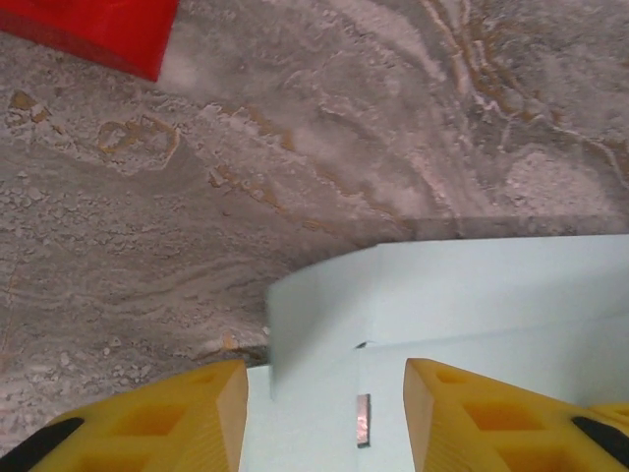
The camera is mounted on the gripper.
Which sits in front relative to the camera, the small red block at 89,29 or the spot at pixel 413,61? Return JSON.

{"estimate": "small red block at 89,29"}

